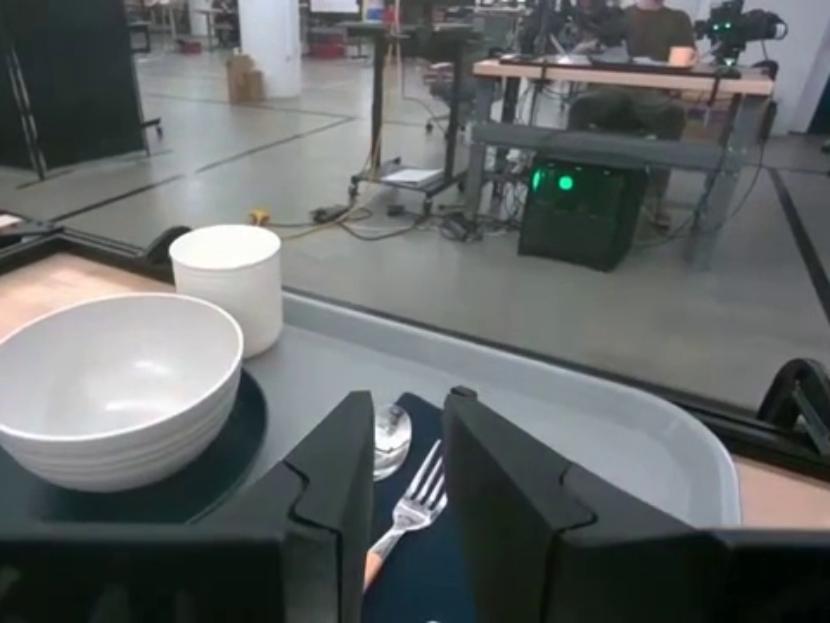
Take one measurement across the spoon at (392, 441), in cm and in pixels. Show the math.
True span: about 4.8 cm
Endpoints: (391, 474), (394, 404)
Span in pixels = sqrt((394 - 391)^2 + (474 - 404)^2) = 70 px
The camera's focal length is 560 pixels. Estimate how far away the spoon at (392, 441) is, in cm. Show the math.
Depth = focal length * true span / span in pixels = 560 * 4.8 / 70 = 38.4 cm
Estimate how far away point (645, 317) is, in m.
2.31
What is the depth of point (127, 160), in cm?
454.1
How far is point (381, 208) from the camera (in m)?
3.51
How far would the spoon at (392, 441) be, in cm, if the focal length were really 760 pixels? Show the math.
Depth = focal length * true span / span in pixels = 760 * 4.8 / 70 = 52.1 cm
